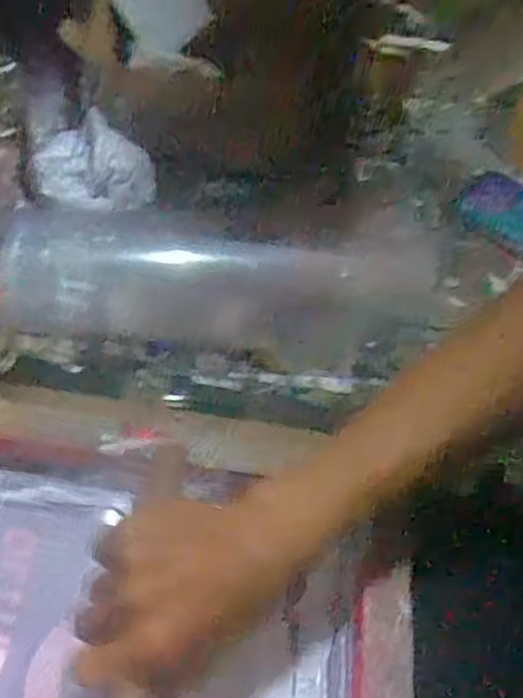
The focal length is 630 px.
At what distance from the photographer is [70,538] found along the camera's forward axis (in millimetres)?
425

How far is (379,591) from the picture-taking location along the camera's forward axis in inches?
15.70

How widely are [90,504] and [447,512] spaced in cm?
24.3

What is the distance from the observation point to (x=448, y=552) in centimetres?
40.2

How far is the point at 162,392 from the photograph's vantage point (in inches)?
20.90

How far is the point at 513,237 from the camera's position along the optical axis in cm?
67.8

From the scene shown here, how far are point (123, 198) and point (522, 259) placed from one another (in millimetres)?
372

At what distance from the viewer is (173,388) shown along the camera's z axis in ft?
1.753

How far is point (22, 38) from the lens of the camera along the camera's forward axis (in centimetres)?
64.0

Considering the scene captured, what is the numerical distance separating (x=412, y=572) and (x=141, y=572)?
0.633 feet

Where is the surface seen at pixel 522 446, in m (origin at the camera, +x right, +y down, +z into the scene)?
(0.148, 0.062, 0.395)

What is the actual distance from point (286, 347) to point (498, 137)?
340 millimetres

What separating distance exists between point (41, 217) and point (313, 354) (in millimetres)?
287

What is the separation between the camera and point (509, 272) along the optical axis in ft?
2.129

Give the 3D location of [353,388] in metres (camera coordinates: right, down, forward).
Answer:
(0.074, 0.040, 0.560)

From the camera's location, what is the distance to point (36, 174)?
618mm

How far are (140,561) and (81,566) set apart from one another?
0.144 metres

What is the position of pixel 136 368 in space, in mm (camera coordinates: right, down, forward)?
(-107, 20, 534)
